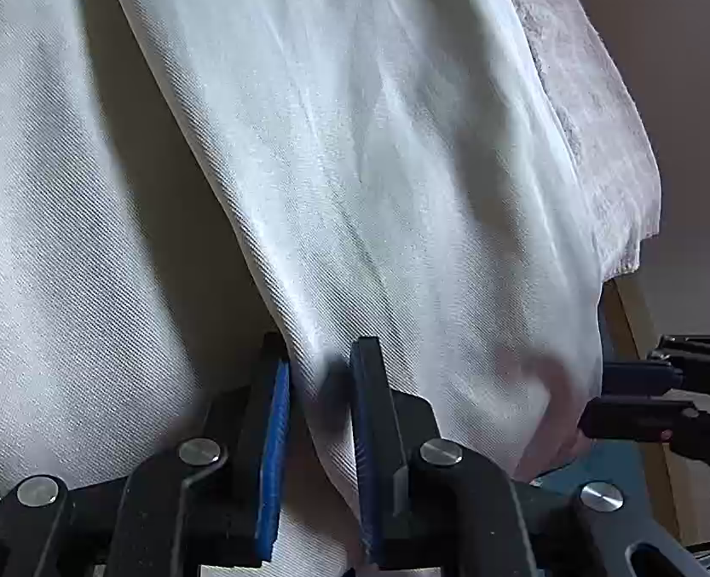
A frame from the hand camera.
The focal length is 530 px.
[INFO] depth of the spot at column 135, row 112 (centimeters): 12.6
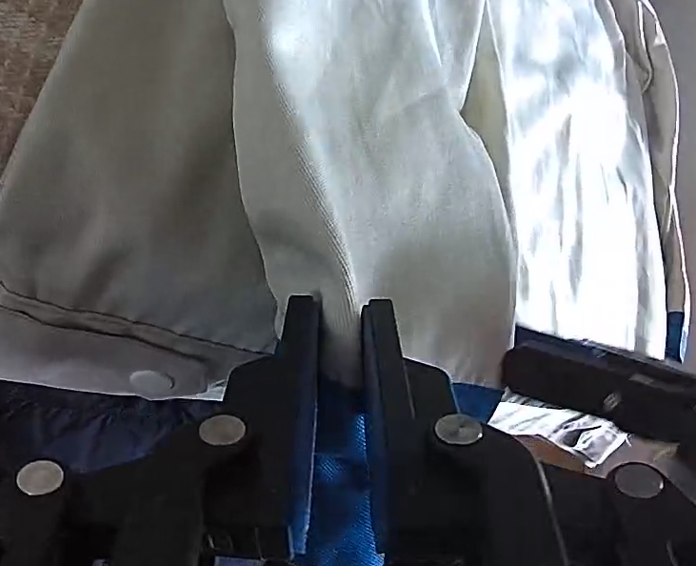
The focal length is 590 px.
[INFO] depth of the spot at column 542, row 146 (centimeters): 34.5
